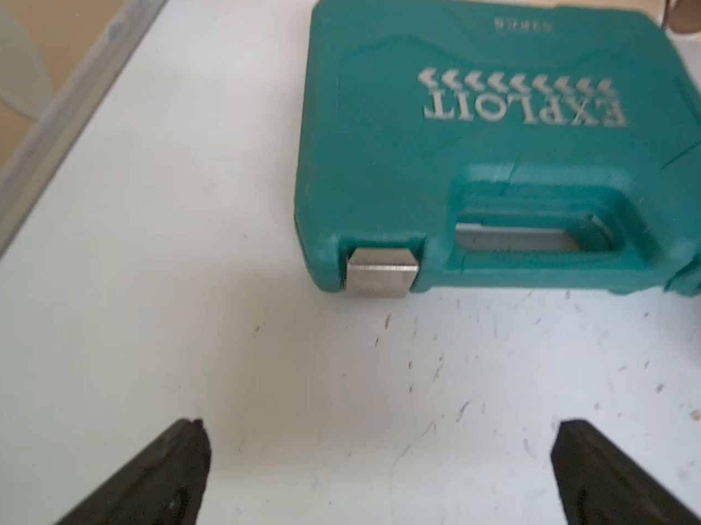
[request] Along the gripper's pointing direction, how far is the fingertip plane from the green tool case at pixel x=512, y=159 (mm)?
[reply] About 118 millimeters
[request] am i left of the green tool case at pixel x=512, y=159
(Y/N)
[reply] Y
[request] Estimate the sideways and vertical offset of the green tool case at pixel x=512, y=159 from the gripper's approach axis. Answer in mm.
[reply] Right by 65 millimeters, up by 34 millimeters
